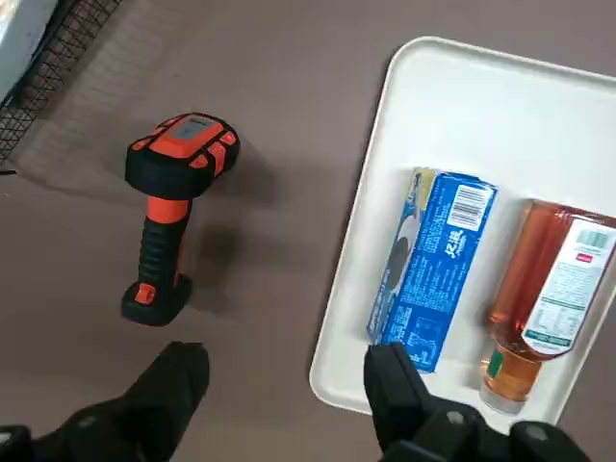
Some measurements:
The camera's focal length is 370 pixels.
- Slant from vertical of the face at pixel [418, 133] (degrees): 90
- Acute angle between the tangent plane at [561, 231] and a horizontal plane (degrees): 54
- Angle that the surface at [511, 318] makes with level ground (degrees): 87
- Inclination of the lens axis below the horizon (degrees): 77
